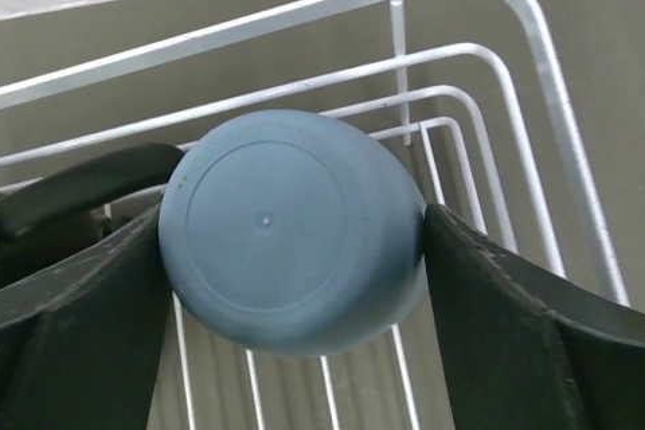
<question>Could you tell me whether the pale blue cup would fit into a gap 0.04 metres wide? (Y/N)</question>
<answer>N</answer>
<question>Looking at this photo, what's the depth of the pale blue cup? Give it in metres.</question>
<answer>0.112</answer>
